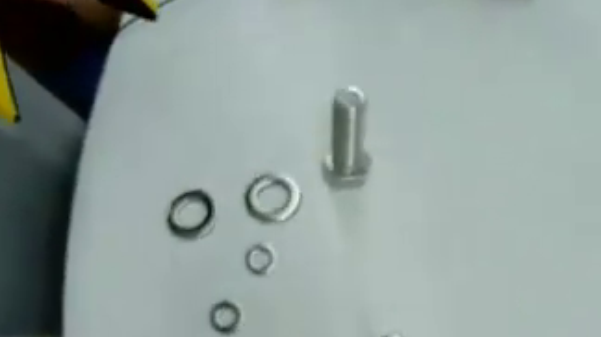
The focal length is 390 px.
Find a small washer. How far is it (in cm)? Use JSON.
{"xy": [269, 182], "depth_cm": 25.9}
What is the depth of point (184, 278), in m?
0.222
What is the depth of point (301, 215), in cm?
24.7
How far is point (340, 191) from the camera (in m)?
0.256
